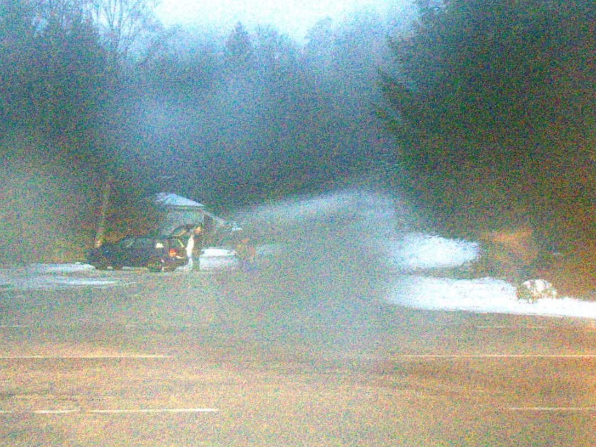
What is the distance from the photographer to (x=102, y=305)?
61.6ft

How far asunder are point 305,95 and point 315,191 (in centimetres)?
718

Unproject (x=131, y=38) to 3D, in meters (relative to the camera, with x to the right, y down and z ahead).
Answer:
(-7.50, -7.94, 39.52)

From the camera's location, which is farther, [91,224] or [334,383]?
[91,224]

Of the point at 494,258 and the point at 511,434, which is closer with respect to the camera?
the point at 511,434

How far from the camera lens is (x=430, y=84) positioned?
3816 centimetres

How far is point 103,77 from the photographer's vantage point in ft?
132

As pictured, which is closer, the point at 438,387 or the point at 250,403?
the point at 250,403

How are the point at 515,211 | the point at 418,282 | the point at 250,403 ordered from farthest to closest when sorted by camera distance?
1. the point at 515,211
2. the point at 418,282
3. the point at 250,403

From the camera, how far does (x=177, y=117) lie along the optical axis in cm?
4273

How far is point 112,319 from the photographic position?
15.6m

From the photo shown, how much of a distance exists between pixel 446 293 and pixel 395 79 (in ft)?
52.7

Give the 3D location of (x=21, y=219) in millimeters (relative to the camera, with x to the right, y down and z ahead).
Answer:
(-11182, -180, 35106)

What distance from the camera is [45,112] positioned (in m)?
35.1

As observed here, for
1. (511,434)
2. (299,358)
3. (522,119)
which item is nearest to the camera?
(511,434)

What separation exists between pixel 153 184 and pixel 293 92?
2850cm

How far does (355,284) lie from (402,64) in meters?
11.9

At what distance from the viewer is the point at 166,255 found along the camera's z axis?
118 ft

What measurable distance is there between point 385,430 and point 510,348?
5.68 metres

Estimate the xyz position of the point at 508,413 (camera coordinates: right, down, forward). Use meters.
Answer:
(1.80, 1.56, 7.77)

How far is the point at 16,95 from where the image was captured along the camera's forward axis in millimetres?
33584

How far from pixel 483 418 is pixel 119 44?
36.3 meters

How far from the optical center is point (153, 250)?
3615cm
